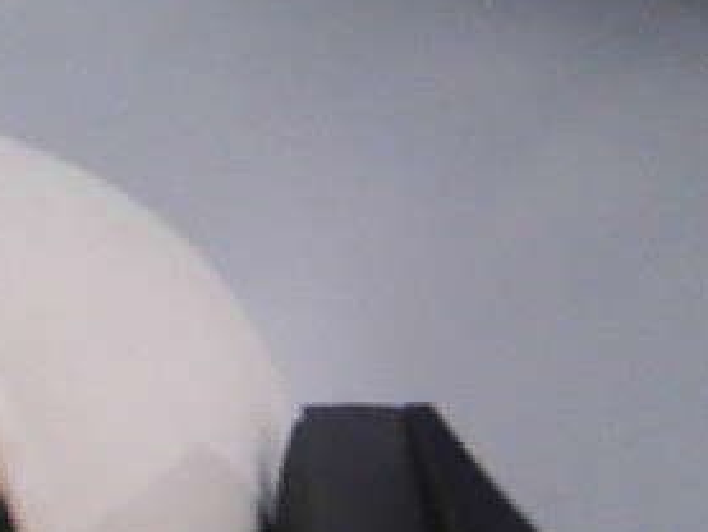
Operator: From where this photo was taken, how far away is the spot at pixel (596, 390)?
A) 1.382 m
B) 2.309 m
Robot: A)
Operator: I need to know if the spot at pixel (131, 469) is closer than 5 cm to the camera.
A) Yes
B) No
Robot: B)
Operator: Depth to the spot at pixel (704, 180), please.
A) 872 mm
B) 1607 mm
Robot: B)
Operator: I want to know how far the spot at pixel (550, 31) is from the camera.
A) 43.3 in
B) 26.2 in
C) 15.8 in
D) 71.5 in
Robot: D)
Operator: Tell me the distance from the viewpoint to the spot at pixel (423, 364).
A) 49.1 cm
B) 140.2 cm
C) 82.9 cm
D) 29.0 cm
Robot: B)
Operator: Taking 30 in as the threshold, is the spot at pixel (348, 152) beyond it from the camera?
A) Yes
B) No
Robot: A)
